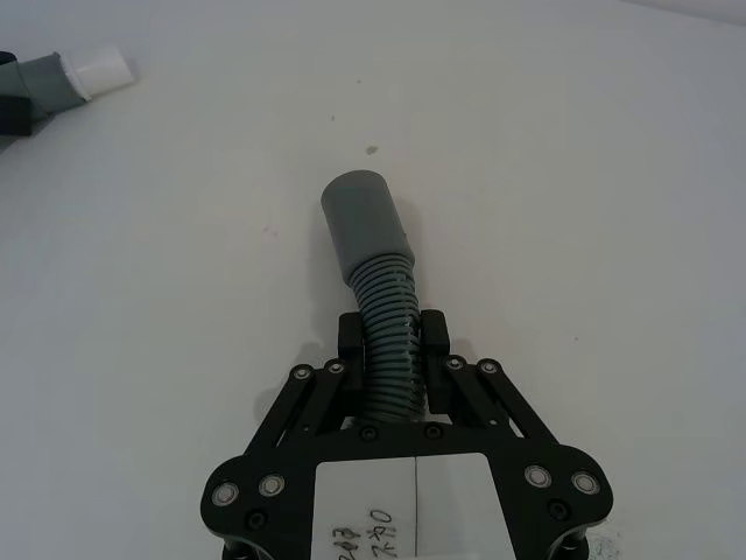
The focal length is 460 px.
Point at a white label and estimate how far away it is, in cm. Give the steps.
Position in the image: (414, 496)
Edge pixels: (314, 506), (499, 506)
Size in pixels = 499 − 314 = 185 px
Physical size ≈ 4.1 cm
Distance from the camera = focal length × physical size / size in pixels = 460 × 4.1 / 185 = 10.2 cm
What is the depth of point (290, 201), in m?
0.19
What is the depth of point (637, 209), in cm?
17.6
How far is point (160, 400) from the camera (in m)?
0.16
